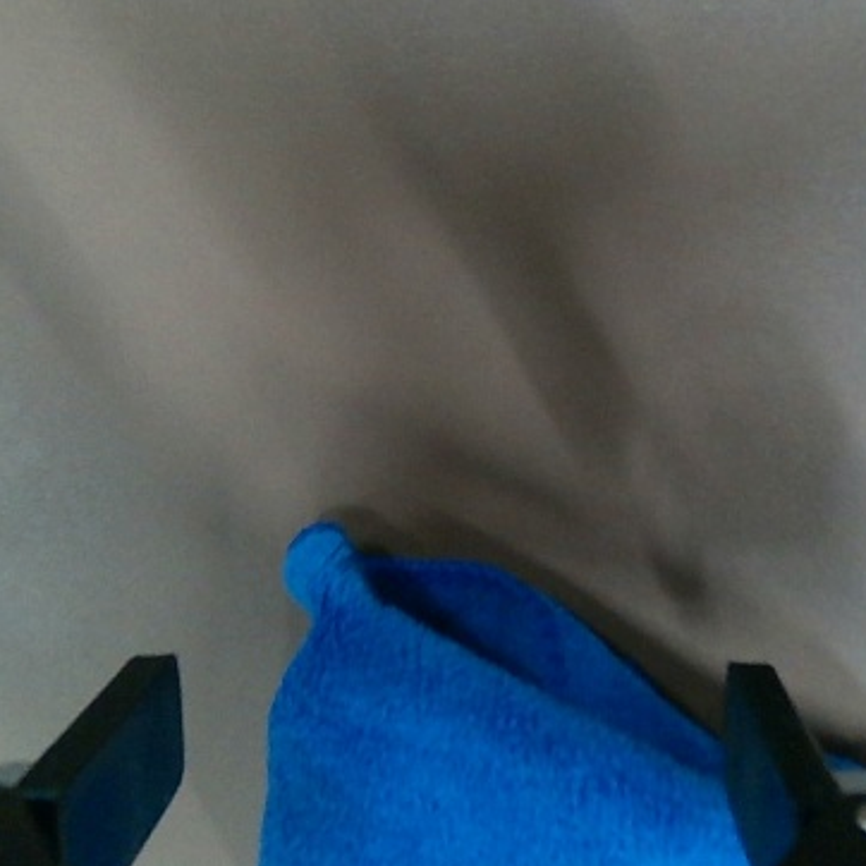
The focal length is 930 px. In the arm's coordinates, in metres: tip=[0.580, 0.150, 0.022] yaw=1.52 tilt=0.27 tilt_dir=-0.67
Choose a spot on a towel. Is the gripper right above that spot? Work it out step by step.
Towel: at (470, 773)
Spot straight below the gripper: (461, 682)
Offset right in the picture ≈ 0.004 m
Offset up in the picture ≈ -0.012 m
Picture right, in the arm's axes = (cos(yaw), sin(yaw)) = (cos(1.52), sin(1.52)) = (0.051, 0.999)
Picture up, in the arm's axes = (-sin(yaw), cos(yaw)) = (-0.999, 0.051)
Move = offset right × picture right + offset up × picture up = 0.004 × (0.051, 0.999) + (-0.012) × (-0.999, 0.051) = (0.012, 0.003) m
New position = tip + move = (0.580, 0.150) + (0.012, 0.003) = (0.592, 0.153) m
Length of the move = √(0.012² + 0.003²) = 0.012 m
Lined up (within 0.02 m)? 0.012 < 0.02, so yes
